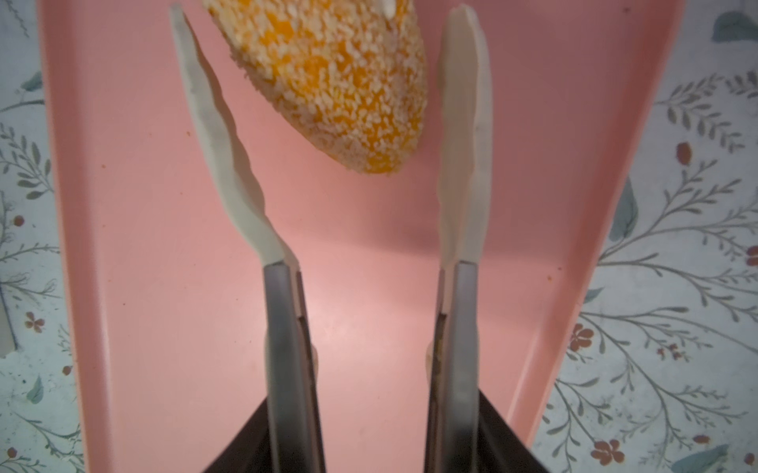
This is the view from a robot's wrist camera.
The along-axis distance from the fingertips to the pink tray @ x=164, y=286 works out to 2.5 in.
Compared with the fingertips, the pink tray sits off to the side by 4.8 in to the left.
